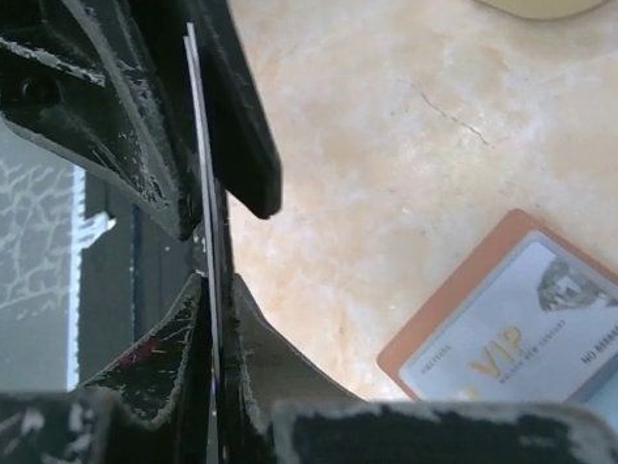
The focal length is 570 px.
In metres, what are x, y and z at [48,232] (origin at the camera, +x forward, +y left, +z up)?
(0.436, 0.211, 0.000)

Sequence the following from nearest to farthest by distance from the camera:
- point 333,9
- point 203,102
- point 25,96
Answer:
1. point 203,102
2. point 25,96
3. point 333,9

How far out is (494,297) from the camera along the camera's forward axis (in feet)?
0.905

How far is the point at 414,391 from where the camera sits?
0.919ft

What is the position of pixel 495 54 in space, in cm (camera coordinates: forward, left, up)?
(32.0, -10.1, 9.7)

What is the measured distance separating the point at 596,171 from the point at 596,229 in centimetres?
2.8

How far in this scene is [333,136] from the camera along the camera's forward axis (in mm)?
351

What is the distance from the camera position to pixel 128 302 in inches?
14.90

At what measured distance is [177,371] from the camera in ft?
0.272

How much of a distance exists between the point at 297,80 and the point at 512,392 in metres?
0.227

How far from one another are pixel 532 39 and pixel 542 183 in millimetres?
82

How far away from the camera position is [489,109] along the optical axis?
1.027 feet

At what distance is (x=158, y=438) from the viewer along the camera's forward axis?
0.042 m

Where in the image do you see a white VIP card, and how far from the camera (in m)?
(518, 332), 0.268 m

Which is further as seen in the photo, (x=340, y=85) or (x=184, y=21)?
(x=340, y=85)

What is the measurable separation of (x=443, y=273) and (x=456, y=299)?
1.7 centimetres

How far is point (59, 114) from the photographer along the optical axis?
0.454 ft

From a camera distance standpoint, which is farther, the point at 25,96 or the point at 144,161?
the point at 25,96
